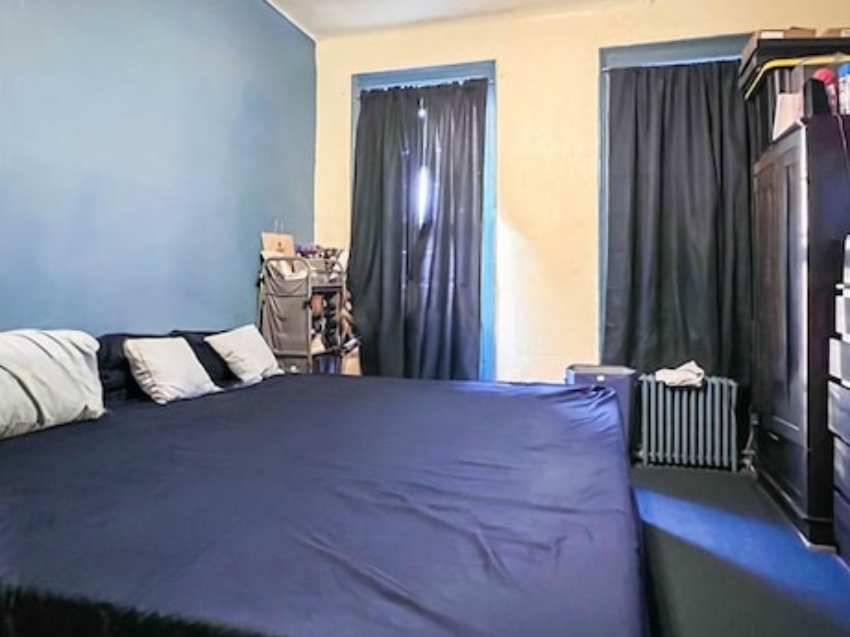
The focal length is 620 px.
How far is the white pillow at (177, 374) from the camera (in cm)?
248.8
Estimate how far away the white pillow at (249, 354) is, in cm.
300.0
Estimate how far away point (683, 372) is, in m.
3.420
